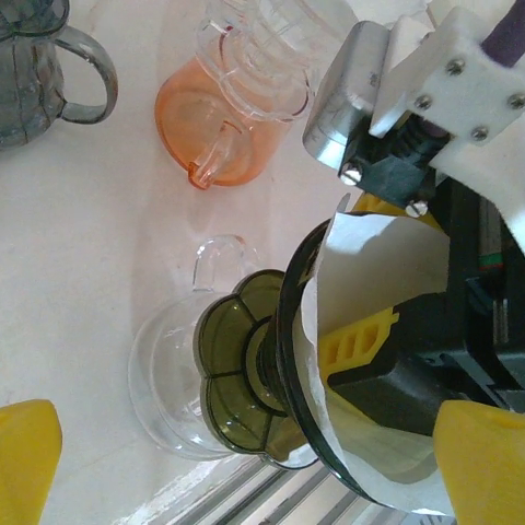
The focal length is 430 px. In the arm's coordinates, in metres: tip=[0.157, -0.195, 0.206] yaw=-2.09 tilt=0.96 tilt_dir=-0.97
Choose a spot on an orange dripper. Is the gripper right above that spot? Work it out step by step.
Orange dripper: pixel (224, 125)
Where the gripper would land: (72, 429)
Offset right in the picture ≈ 0.056 m
Offset up in the picture ≈ 0.185 m
Picture right, in the arm's axes = (cos(yaw), sin(yaw)) = (cos(-2.09), sin(-2.09)) = (-0.496, -0.868)
Picture up, in the arm's axes = (-sin(yaw), cos(yaw)) = (0.868, -0.496)
Move = offset right × picture right + offset up × picture up = 0.056 × (-0.496, -0.868) + 0.185 × (0.868, -0.496) = (0.133, -0.140) m
Target = tip + move = (0.157, -0.195) + (0.133, -0.140) = (0.290, -0.335) m
Distance to move = √(0.133² + (-0.140)²) = 0.193 m
Lined up (within 0.02 m)? 0.193 ≥ 0.02, so no
